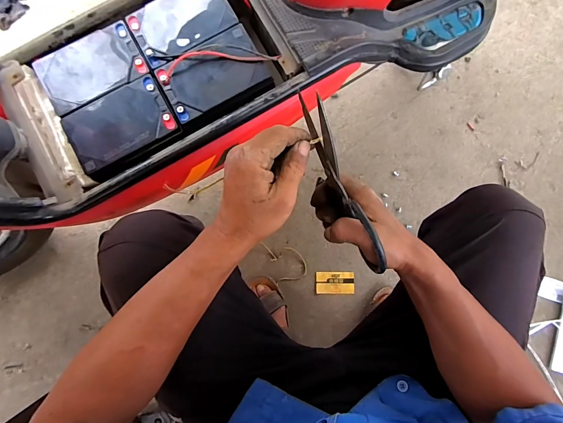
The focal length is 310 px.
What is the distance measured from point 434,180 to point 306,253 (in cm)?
36.7

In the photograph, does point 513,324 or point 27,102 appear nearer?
point 513,324

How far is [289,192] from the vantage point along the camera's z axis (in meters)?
0.30

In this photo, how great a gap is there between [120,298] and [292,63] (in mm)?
380

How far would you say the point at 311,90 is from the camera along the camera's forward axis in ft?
1.75

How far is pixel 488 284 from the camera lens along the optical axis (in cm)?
40.3

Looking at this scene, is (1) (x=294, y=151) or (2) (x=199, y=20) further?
(2) (x=199, y=20)

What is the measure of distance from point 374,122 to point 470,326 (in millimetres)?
588

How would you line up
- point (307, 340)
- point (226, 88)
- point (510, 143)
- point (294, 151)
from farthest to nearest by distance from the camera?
point (510, 143)
point (307, 340)
point (226, 88)
point (294, 151)

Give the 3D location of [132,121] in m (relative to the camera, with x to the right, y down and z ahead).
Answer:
(-0.208, -0.126, 0.465)

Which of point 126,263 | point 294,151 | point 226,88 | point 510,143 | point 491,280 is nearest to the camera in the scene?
point 294,151

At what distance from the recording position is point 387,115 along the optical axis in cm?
80.0

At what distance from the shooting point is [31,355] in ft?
2.35

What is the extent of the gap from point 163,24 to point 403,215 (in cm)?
60.6

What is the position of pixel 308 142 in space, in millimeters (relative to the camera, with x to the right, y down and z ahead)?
(28, -69, 316)

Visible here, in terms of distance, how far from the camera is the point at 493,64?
80.3 cm

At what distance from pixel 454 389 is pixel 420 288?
0.442 feet

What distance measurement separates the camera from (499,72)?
31.41 inches

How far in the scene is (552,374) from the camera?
626mm

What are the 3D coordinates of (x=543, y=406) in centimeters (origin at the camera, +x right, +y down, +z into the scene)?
(26.8, 19.9, 29.7)

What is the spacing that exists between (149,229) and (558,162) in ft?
3.08

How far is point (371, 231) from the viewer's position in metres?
0.30
